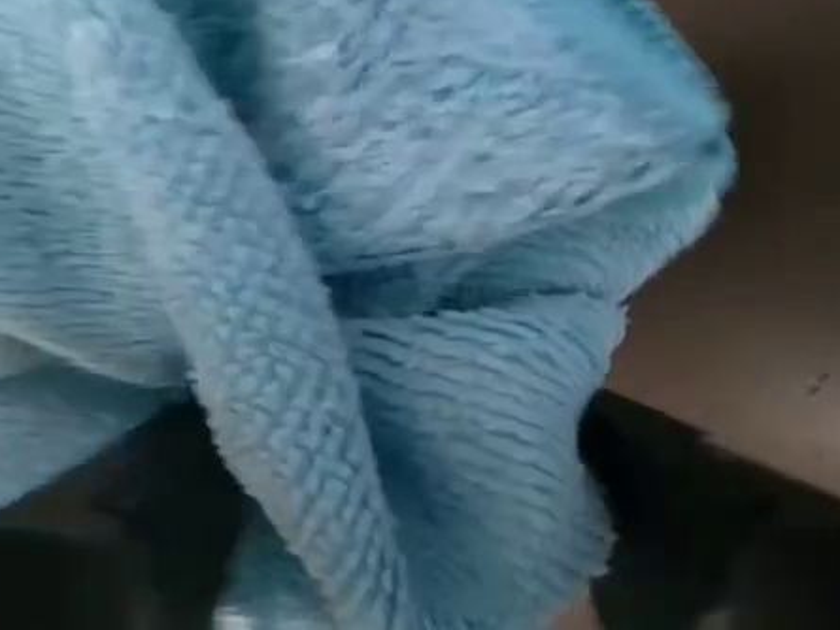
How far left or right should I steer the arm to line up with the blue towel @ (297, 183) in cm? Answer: left: 1.5 cm
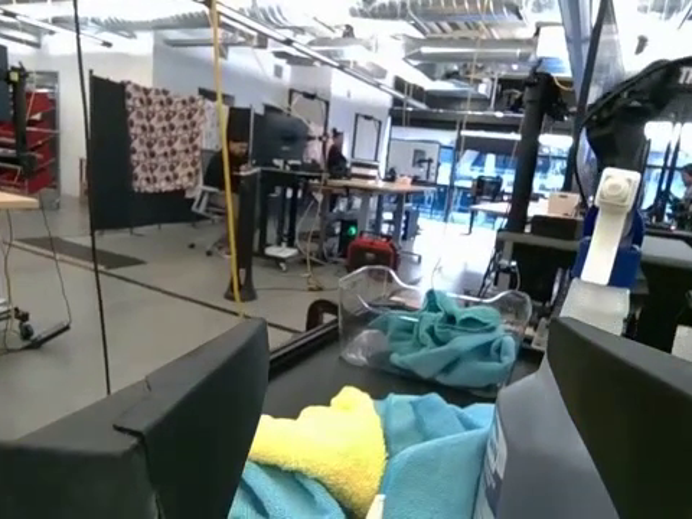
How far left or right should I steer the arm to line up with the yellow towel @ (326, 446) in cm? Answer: left: 3.7 cm
